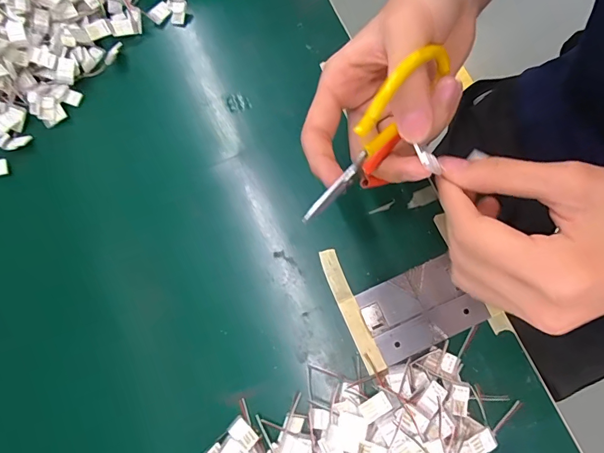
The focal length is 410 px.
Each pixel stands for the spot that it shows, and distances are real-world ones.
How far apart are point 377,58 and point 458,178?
8.5 cm

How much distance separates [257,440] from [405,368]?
0.336ft

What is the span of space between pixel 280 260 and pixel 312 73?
0.512 ft

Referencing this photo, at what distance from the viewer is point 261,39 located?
1.173ft

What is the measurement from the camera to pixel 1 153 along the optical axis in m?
0.346

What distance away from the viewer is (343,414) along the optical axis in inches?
9.81

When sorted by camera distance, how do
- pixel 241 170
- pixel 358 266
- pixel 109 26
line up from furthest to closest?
pixel 109 26 > pixel 241 170 > pixel 358 266

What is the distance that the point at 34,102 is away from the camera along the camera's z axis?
1.121ft

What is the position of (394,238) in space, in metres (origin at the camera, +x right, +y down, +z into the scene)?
(0.066, 0.009, 0.290)

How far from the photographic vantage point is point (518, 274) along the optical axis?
0.173 metres

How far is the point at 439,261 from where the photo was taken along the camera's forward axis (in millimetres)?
269

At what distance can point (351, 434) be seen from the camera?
0.241m

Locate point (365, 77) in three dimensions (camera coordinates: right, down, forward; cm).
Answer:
(3.8, -8.9, 24.5)

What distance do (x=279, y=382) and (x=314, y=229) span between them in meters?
0.106

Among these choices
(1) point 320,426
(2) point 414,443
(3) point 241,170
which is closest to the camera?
(2) point 414,443

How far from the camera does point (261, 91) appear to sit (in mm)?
340

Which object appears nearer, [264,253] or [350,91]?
[350,91]

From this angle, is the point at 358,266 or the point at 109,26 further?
the point at 109,26

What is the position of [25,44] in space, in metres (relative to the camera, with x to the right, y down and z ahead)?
(-0.217, -0.144, 0.349)

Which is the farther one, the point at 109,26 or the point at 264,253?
the point at 109,26

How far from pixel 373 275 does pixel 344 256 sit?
24mm

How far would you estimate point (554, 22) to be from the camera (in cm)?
50.7
